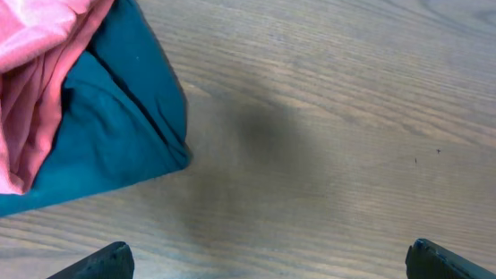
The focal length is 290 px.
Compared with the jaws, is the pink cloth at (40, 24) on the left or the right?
left
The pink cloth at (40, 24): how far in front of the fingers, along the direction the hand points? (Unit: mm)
174 mm
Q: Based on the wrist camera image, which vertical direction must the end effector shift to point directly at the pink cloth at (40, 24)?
up
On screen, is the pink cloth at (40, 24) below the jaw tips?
no
